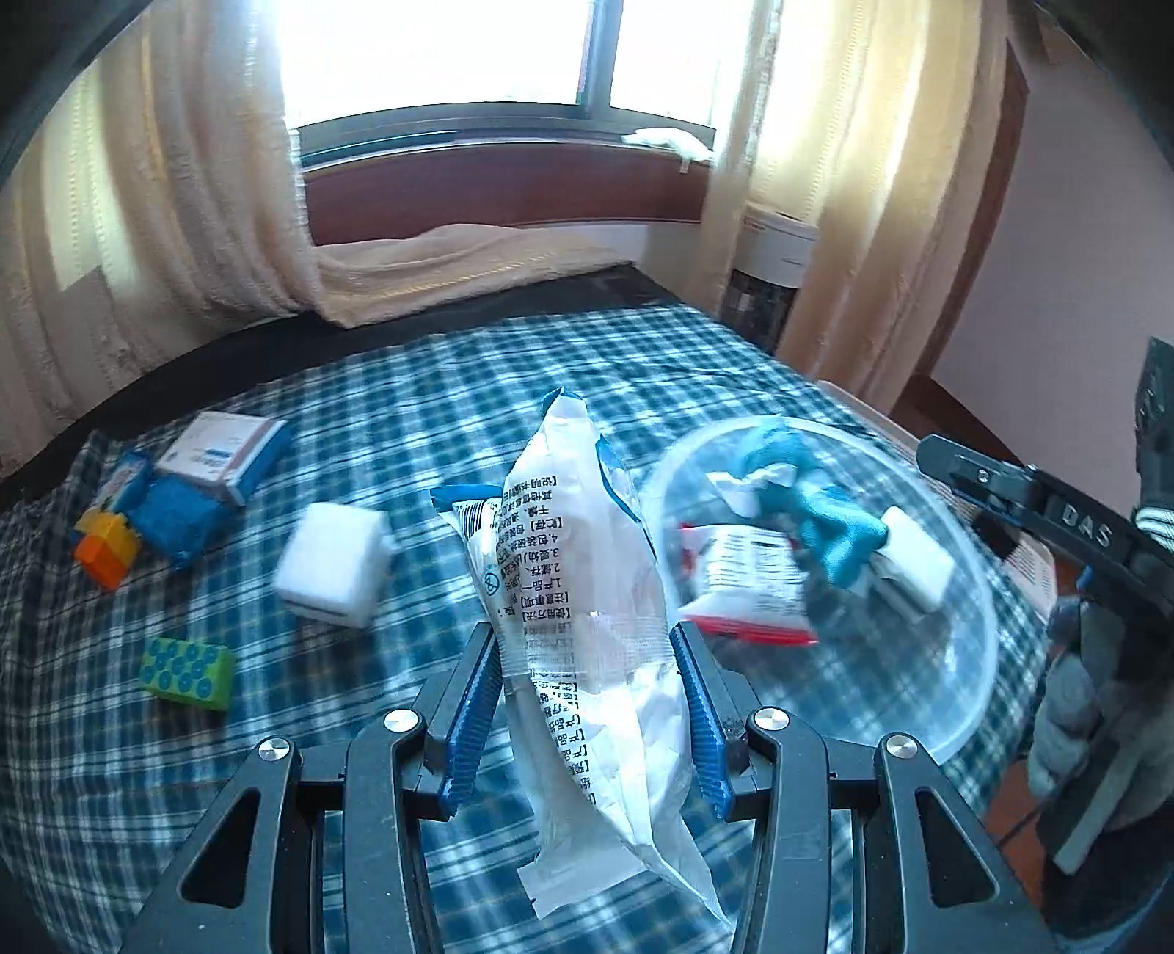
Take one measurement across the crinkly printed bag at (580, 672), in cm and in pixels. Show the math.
Actual span ≈ 4.2 cm
Edge pixels: (503, 691), (673, 651)
Apparent span = sqrt((673 - 503)^2 + (691 - 651)^2) = 175 px
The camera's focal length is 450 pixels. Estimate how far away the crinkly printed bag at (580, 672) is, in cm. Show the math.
Distance from the camera = focal length * actual span / apparent span = 450 * 4.2 / 175 = 10.8 cm
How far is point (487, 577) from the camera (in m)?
0.11
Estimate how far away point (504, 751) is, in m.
0.16
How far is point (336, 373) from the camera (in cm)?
32.2
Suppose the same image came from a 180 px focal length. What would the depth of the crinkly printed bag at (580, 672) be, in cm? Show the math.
Distance from the camera = focal length * actual span / apparent span = 180 * 4.2 / 175 = 4.3 cm
